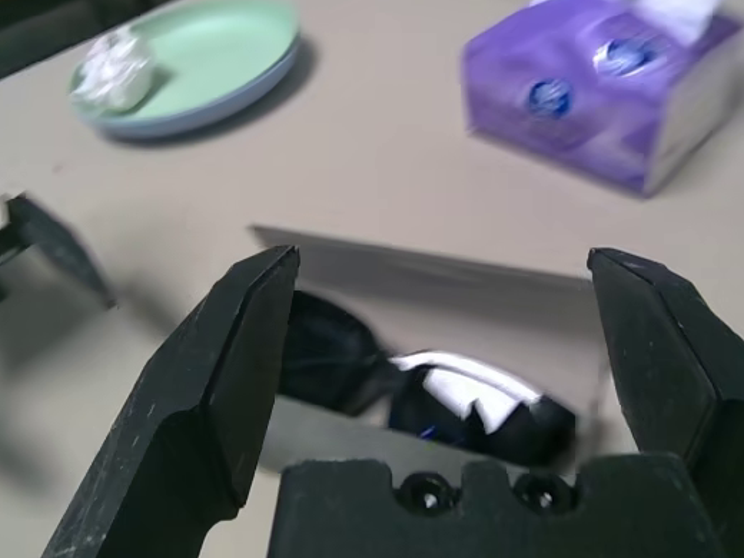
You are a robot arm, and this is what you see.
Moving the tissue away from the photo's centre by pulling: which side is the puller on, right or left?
left
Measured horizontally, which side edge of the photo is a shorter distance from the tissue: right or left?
left
